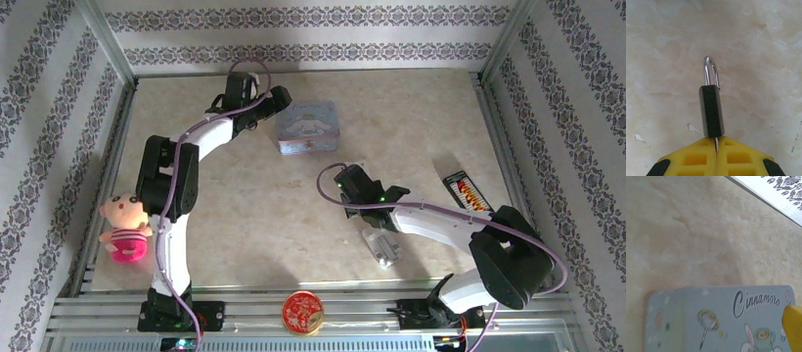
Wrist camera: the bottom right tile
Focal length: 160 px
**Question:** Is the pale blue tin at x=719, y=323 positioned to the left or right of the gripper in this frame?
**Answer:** My answer: right.

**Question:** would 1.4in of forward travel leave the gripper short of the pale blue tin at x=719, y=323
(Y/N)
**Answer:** N.

